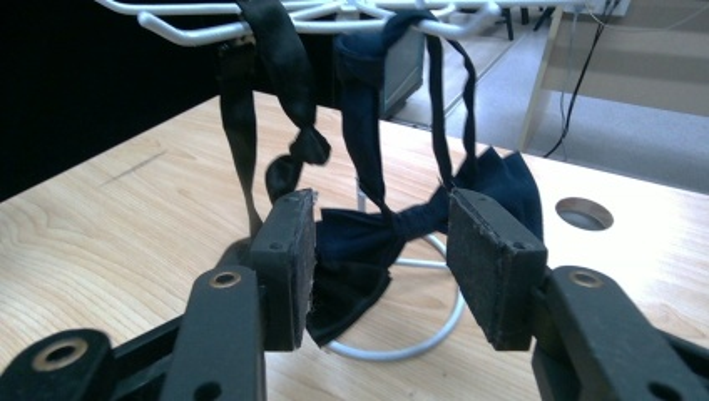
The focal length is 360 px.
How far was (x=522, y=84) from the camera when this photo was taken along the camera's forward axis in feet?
7.019

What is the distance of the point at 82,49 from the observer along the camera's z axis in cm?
89.3

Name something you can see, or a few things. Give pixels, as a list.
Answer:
- dark bow tie [393,239]

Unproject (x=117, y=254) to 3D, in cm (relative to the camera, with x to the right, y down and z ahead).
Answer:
(-21.6, 5.0, 33.1)

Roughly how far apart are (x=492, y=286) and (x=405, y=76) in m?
1.873

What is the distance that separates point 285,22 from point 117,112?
1105 mm

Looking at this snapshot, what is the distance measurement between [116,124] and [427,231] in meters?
1.117

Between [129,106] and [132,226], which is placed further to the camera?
[129,106]

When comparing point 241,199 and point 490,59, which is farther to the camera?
point 490,59

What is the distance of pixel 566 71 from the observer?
1256 millimetres

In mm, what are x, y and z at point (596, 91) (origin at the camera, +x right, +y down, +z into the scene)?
(837, -377, 1245)

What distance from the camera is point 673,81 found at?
1.133 m

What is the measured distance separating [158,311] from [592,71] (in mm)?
1432

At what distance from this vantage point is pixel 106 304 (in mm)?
288

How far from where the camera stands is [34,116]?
844 mm

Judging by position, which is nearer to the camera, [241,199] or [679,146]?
[241,199]

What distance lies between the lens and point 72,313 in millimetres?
284

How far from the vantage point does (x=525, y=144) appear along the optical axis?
1.536m
